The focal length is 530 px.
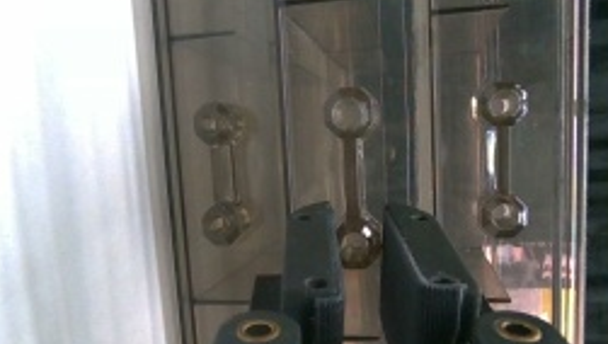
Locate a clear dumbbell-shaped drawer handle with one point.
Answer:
(352, 178)

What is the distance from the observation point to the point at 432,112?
0.11 meters

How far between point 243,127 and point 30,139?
5.3 centimetres

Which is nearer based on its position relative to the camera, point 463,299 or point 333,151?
point 463,299

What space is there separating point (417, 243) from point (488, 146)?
3.4cm

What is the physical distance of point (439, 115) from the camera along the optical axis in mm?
109

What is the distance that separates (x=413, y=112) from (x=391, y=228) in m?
0.03

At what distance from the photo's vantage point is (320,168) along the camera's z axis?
0.389ft

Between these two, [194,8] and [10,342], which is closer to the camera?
[10,342]

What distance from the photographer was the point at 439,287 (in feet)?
0.23

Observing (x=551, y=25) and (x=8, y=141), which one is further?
(x=551, y=25)

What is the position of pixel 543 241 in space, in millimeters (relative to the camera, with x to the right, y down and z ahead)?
(50, 14, 107)

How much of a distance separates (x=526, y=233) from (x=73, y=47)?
0.329 feet

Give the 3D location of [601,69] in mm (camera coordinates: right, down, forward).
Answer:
(1123, -386, 1986)

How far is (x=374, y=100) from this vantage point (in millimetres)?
111

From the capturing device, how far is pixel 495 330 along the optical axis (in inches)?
2.59

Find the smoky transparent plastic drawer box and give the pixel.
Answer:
[371, 56]

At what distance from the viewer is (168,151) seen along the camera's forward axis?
0.14 metres

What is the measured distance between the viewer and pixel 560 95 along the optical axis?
122mm
